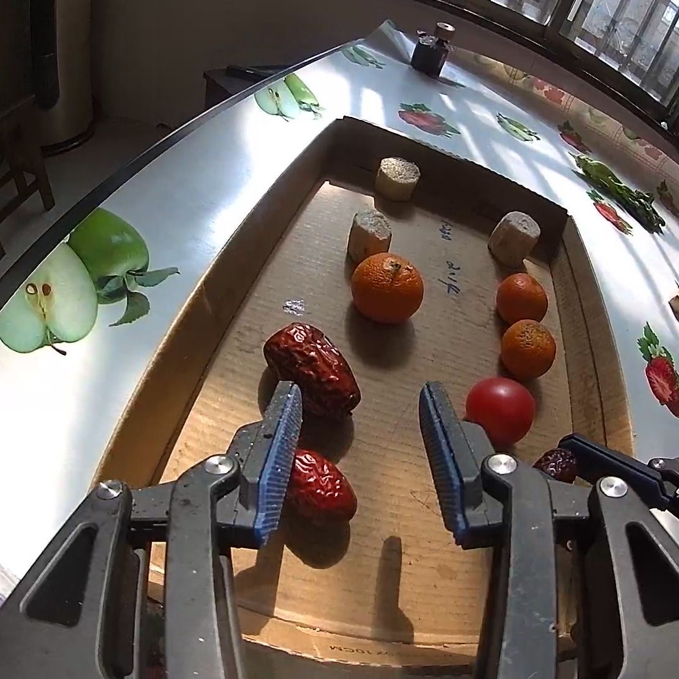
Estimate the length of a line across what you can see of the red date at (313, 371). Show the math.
True size ≈ 4.2 cm
Edge pixels: (281, 330), (348, 415)
Size in pixels = √((348 - 281)² + (415 - 330)²) = 108 px
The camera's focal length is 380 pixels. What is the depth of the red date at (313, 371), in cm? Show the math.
Depth = focal length × true size / size in pixels = 380 × 4.2 / 108 = 14.8 cm
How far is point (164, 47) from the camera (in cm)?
120.1
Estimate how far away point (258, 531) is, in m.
0.065
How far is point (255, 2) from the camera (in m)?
1.050
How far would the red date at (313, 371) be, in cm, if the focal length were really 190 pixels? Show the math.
Depth = focal length × true size / size in pixels = 190 × 4.2 / 108 = 7.4 cm
